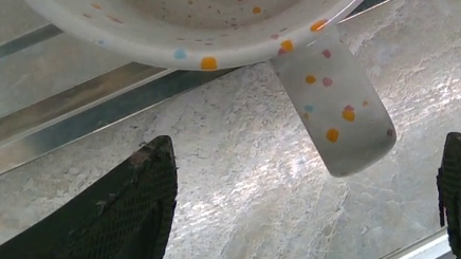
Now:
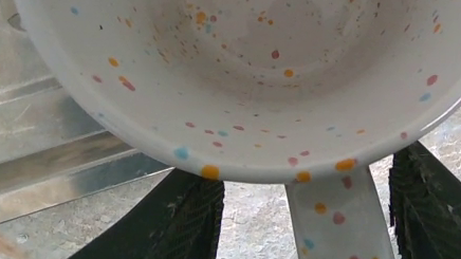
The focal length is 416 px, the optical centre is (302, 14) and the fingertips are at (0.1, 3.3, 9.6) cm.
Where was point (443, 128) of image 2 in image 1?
[383, 47]
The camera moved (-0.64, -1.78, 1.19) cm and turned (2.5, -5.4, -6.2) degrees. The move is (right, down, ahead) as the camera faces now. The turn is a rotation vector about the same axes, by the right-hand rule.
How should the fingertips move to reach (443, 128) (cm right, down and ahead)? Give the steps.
Match in image 1: (383, 47)
Lens distortion: small
With the camera's turn undone = (383, 47) rotated by (-2.5, 5.4, 6.2) degrees = (420, 77)
Disparity in y = 77 − 128 = -51 px
Pixels from centre = 77 − 14 = 63 px
Depth = (focal length × move down − pixels from centre × move ahead) / disparity = (416 × (-1.78) − 63 × 1.19) / (-51) = (-740.48 − 74.97) / (-51) = -815.45 / (-51) = 16.0 cm
Right of the camera = (x − centre x) × depth / focal length = (443 − 302) × 16.0 / 416 = 5.4 cm
Down from the camera = (y − centre y) × depth / focal length = (128 − 14) × 16.0 / 416 = 4.4 cm
Offset = (right, down, depth) − fingertips = (5.4, 4.4, 16.0) − (0.1, 3.3, 9.6) = (5.3, 1.1, 6.4) cm
Between the fingers? no
